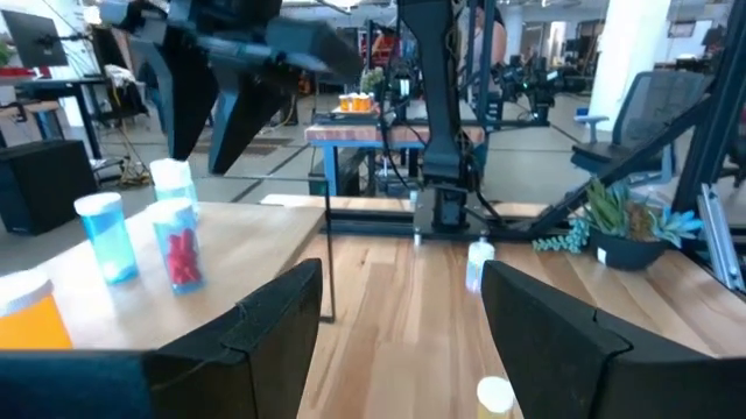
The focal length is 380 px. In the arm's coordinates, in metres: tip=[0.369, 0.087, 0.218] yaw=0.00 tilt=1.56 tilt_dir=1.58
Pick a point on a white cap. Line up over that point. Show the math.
White cap: at (97, 204)
Where the gripper would land: below the image
Offset right in the image ≈ -0.207 m
Offset up in the image ≈ 0.149 m
Image right, in the arm's axes = (cos(yaw), sin(yaw)) = (cos(0.00), sin(0.00)) = (1.000, 0.000)
Image up, in the arm's axes = (-sin(yaw), cos(yaw)) = (0.000, 1.000)
Move = offset right · image right + offset up · image up = -0.207 · (1.000, 0.000) + 0.149 · (0.000, 1.000) = (-0.207, 0.149) m
Target = tip + move = (0.369, 0.087) + (-0.207, 0.149) = (0.162, 0.236) m
Length of the move = √((-0.207)² + 0.149²) = 0.255 m
Already lined up (within 0.02 m)? 0.255 ≥ 0.02, so no
